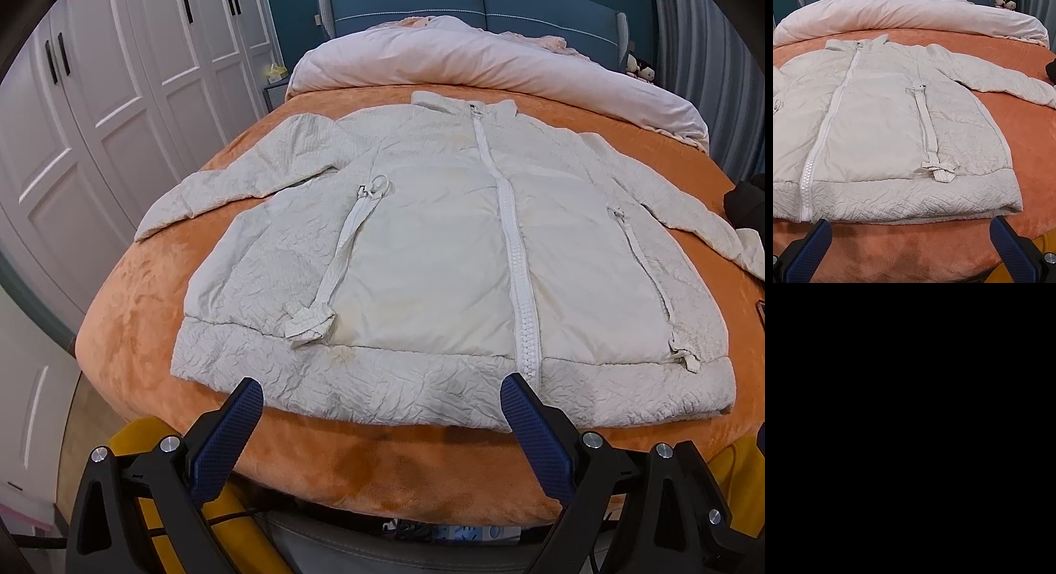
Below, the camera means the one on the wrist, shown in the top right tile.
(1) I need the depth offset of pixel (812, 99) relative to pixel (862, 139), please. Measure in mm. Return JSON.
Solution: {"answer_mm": 90}
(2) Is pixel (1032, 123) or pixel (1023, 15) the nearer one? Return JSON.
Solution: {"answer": "pixel (1032, 123)"}
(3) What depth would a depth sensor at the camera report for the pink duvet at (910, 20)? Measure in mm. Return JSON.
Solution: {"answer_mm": 865}
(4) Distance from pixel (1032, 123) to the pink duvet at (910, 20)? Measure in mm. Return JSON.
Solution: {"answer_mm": 819}
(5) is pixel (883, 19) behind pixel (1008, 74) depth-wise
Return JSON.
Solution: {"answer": true}
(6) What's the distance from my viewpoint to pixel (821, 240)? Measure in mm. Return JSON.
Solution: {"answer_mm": 86}
